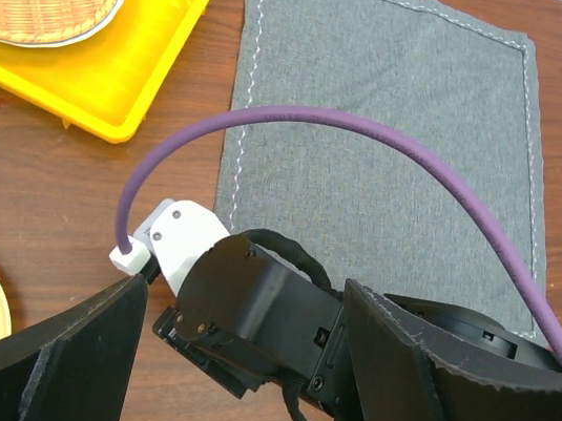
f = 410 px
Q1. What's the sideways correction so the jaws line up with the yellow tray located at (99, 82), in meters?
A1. Left by 0.163 meters

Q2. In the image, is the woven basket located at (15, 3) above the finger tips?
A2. Yes

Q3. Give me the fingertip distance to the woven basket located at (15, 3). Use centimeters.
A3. 39.0 centimeters

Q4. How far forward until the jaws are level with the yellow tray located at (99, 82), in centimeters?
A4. 30.9 centimeters

